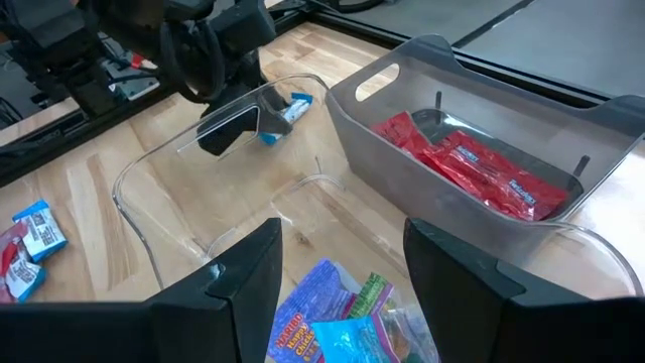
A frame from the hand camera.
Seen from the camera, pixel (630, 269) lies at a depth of 216 mm.
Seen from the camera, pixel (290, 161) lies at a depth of 355 mm.
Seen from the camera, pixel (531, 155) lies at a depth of 285 mm.
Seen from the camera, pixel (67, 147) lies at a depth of 458 mm.
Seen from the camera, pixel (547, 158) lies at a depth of 281 mm.
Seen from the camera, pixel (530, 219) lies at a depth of 242 mm.
